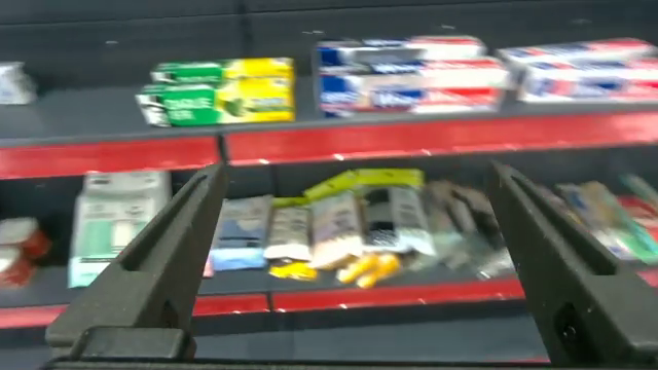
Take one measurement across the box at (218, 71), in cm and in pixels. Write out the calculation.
True span ≈ 19.7 cm
Edges: (151, 75), (292, 67)
Span in the image = √((292 - 151)² + (75 - 67)²) = 141 px
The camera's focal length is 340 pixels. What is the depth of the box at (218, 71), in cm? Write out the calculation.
Depth = focal length · true span / span in the image = 340 · 19.7 / 141 = 47.5 cm
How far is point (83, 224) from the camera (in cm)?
76.4
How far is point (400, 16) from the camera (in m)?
0.616
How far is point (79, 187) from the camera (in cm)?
83.4
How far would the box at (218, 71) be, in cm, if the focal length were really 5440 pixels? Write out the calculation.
Depth = focal length · true span / span in the image = 5440 · 19.7 / 141 = 760.1 cm
